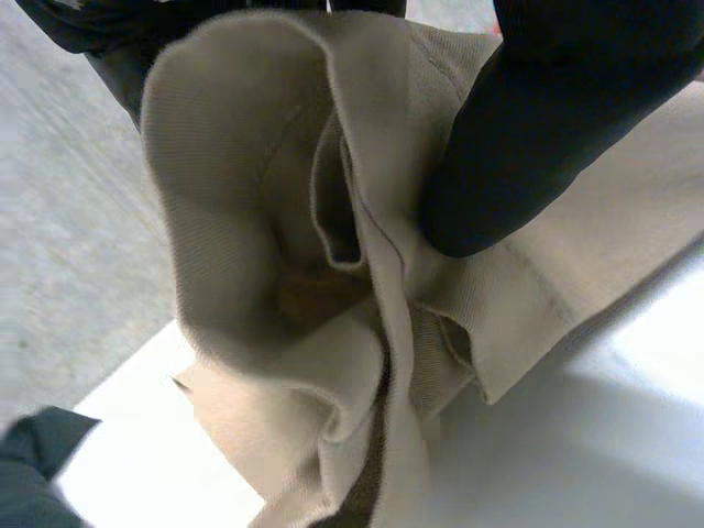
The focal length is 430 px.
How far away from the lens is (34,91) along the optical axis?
1.682 ft

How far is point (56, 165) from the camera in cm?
52.5

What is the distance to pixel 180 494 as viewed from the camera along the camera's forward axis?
221mm

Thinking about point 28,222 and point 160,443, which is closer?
point 160,443

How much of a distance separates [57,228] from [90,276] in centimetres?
7.0

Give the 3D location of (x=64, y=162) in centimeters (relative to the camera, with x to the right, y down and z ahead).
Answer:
(-35.7, -13.1, 52.9)

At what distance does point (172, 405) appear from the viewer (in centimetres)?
32.8

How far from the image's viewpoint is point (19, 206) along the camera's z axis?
1.668 ft

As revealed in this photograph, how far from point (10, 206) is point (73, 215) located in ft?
0.20

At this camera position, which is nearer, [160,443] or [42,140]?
[160,443]

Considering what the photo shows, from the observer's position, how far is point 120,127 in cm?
55.8

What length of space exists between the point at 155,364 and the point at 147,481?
0.753 ft

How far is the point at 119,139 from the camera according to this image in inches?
21.96

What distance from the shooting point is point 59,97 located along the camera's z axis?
52.5 centimetres

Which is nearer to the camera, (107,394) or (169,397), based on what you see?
(169,397)

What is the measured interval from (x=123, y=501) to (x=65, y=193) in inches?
16.70

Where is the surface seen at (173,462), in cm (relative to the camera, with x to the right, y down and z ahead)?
(-10.6, 11.5, 25.3)

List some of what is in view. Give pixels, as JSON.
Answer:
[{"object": "tan shorts", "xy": [274, 274]}]
